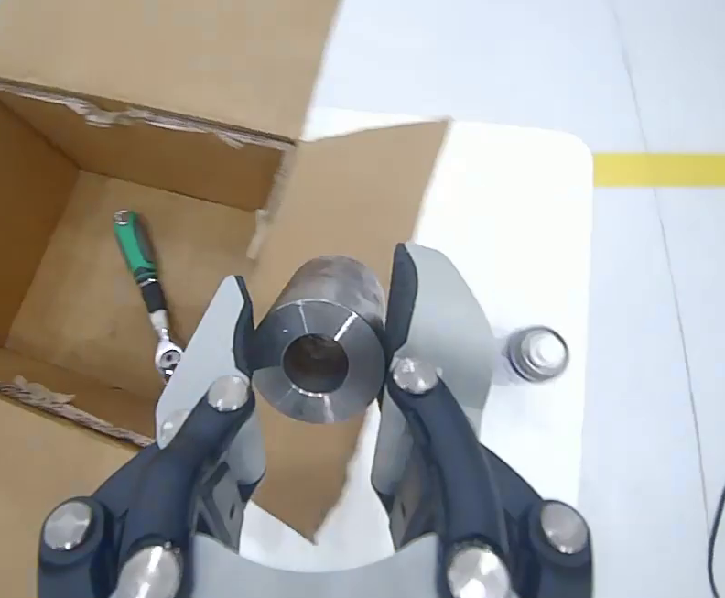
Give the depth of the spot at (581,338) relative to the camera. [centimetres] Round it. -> 46 cm.
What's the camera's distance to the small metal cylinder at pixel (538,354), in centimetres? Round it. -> 35 cm.
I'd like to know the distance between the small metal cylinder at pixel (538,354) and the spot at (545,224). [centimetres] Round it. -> 18 cm.
